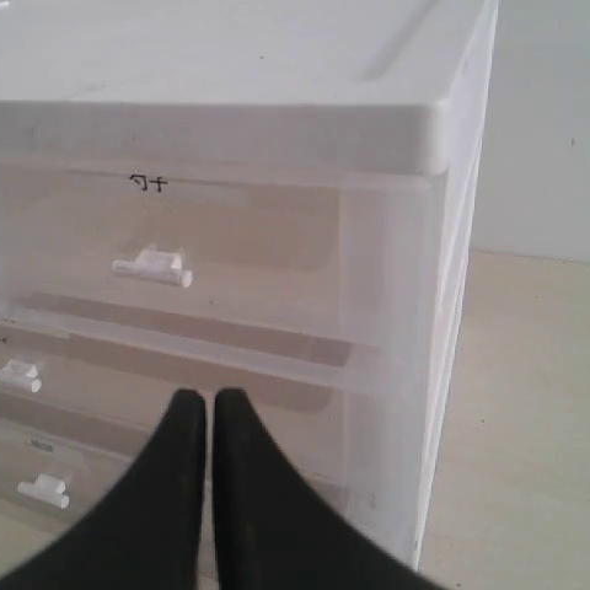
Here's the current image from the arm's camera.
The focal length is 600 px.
distance from fingertips to the full-width drawers located at (x=14, y=375): 36 centimetres
